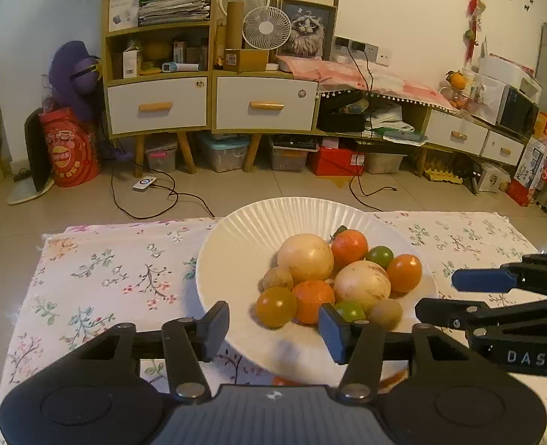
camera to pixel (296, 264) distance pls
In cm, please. 23.2
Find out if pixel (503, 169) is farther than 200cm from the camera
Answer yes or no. No
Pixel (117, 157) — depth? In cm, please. 97.5
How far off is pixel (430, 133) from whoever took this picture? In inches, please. 43.1
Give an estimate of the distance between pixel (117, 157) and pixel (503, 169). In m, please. 2.063
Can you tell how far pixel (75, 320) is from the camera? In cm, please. 19.0
